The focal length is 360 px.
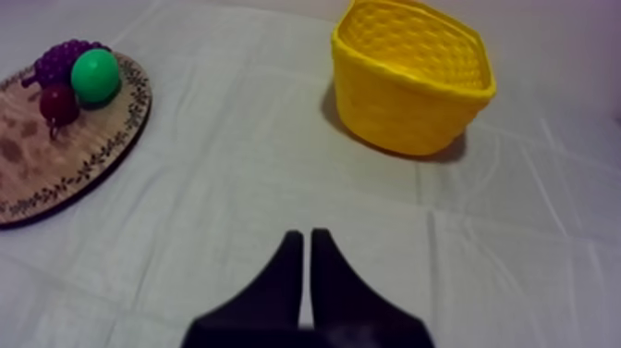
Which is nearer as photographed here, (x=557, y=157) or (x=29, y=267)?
(x=29, y=267)

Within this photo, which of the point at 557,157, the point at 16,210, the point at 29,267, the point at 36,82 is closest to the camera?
the point at 29,267

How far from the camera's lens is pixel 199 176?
0.329m

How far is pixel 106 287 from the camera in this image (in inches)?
9.37

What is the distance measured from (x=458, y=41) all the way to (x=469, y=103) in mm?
167

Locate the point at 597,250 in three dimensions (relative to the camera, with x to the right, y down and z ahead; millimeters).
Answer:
(349, 95, 348)

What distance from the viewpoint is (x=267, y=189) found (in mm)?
332

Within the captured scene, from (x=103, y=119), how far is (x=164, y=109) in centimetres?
7.5

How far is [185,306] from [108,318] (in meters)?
0.063

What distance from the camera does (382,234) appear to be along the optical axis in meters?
0.320

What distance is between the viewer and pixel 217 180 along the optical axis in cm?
33.0

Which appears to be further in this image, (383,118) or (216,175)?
(383,118)

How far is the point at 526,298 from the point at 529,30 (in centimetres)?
50.7

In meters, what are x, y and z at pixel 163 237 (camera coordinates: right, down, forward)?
(-0.133, 0.052, 0.279)

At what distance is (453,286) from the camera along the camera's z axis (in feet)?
0.962

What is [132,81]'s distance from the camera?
39.2cm

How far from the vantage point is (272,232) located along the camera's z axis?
0.302 meters

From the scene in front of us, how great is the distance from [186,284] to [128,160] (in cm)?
15.1

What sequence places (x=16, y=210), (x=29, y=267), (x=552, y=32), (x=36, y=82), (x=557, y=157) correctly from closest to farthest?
(x=29, y=267) → (x=16, y=210) → (x=36, y=82) → (x=557, y=157) → (x=552, y=32)

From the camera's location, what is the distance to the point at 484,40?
0.585m

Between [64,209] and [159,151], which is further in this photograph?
[159,151]

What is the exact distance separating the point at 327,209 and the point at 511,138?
0.310 metres

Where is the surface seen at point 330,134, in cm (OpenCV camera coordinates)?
(1.0, -4.5, 39.8)
